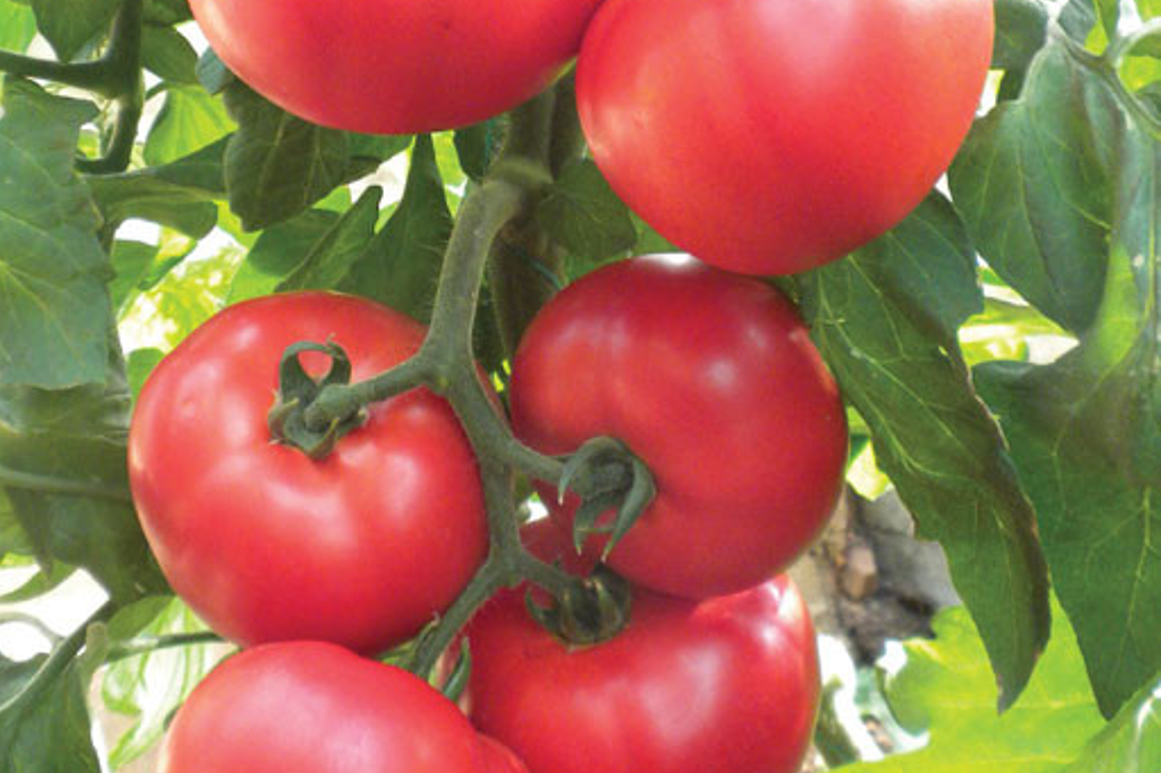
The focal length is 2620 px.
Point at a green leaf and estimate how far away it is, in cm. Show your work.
Position in the image: (937, 420)
Edge pixels: (869, 243), (1028, 674)
Size in the image = sqrt((1028 - 869)^2 + (674 - 243)^2) = 459 px
Real size: about 8.7 cm
Depth = focal length * real size / size in the image = 2620 * 8.7 / 459 = 49.7 cm
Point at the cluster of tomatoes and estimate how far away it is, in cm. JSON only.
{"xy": [477, 26], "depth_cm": 44.9}
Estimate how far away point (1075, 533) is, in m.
0.492
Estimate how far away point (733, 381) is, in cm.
48.5
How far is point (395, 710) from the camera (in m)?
0.466
